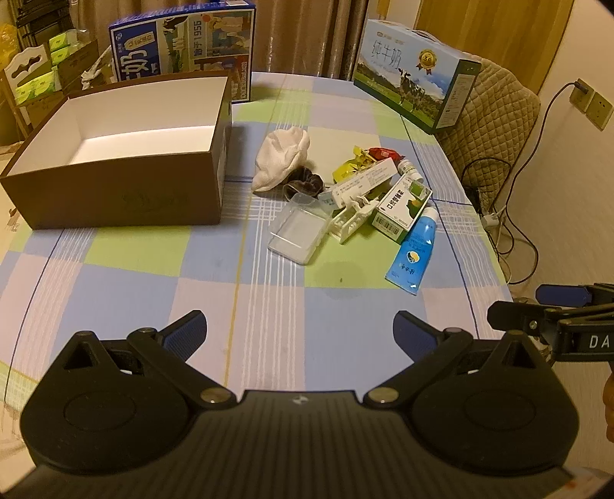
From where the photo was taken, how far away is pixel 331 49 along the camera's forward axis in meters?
1.285

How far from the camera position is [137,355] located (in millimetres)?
74

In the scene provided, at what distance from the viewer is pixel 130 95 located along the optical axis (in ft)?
1.305

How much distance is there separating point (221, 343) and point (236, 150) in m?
0.321

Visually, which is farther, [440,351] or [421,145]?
[421,145]

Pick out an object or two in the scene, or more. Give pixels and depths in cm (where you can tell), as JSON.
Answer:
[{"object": "clear plastic case", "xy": [297, 232]}, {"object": "open brown box", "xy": [115, 192], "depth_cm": 28.7}, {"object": "white clip", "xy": [351, 221], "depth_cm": 35.3}, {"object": "quilted chair", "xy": [495, 123], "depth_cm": 69.4}, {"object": "blue tube", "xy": [416, 251], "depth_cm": 35.7}, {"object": "white cloth", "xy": [282, 157], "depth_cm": 37.0}]

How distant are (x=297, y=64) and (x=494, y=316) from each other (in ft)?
5.554

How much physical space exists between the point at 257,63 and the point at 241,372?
5.454 feet

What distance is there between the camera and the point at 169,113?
0.449 meters

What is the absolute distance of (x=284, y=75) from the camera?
685mm

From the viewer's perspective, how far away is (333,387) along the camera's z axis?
0.252 m

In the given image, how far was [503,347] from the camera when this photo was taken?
0.068m

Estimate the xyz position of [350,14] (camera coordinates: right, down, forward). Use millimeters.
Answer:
(254, -1171, 1109)

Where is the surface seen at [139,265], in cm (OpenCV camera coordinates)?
(-19.8, 2.8, 30.8)

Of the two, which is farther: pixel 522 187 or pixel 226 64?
pixel 522 187

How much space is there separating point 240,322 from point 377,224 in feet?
0.716

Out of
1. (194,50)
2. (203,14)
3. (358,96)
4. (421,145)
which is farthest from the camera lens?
(358,96)

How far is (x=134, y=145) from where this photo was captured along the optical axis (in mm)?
443
